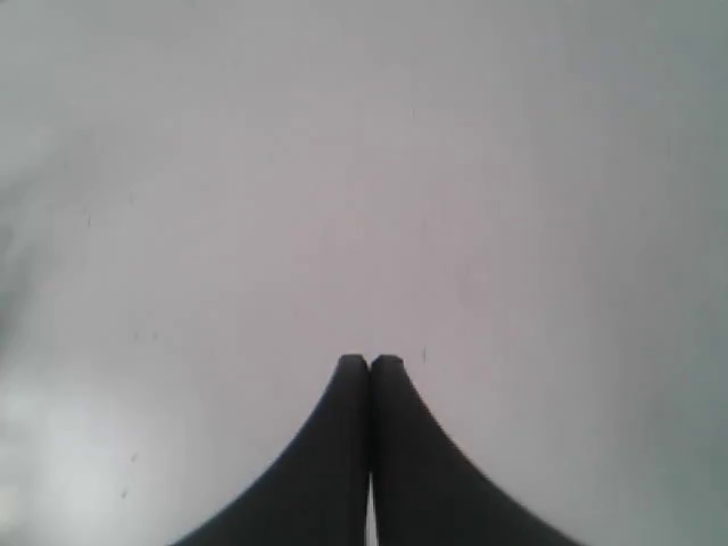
<question>Using depth, how far is the plain white table near (341,171) from the spot at pixel (115,452)? Reply in plain English.</question>
<answer>Approximately 18.9cm.</answer>
<question>Estimate depth: the plain white table near (341,171). Reply in plain English.</question>
<answer>Roughly 28.2cm.</answer>
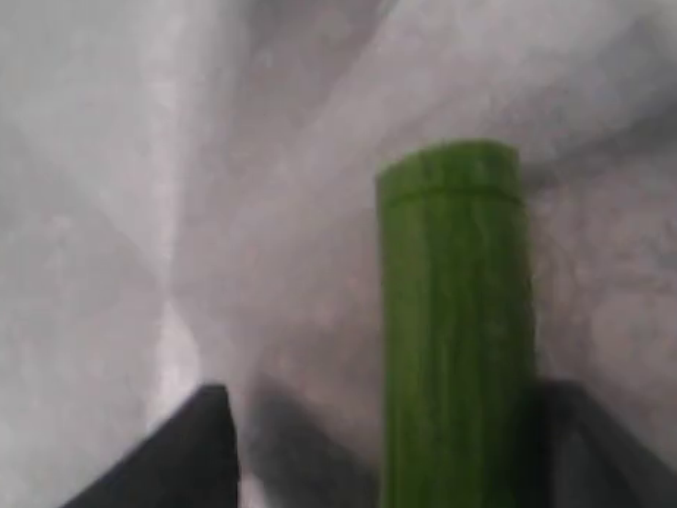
<question>Using depth, how far is the vegetable near (454,396) from the spot at pixel (154,201)? Reply in plain English.</question>
<answer>Approximately 6.7cm.</answer>
<question>Estimate depth: the spot at pixel (370,107). Reply in plain English.</question>
<answer>Roughly 13.2cm.</answer>
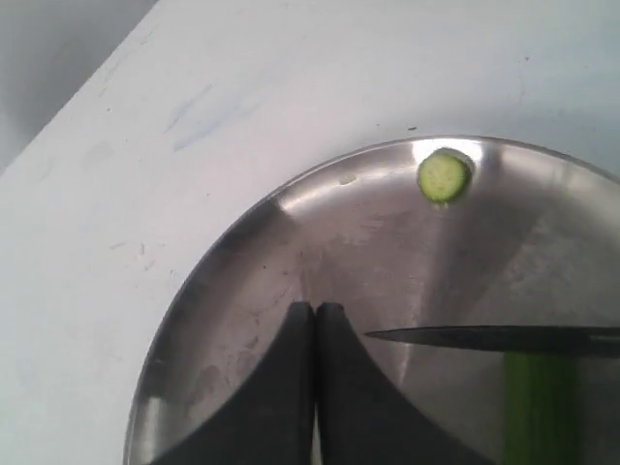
<question>Using depth, how far is the blurred vegetable near (538,408) from the spot at pixel (108,212)? Reply in plain English.</question>
<answer>Approximately 29.9cm.</answer>
<question>Estimate depth: the spot at pixel (461,84). Reply in plain English.</question>
<answer>Roughly 27.8cm.</answer>
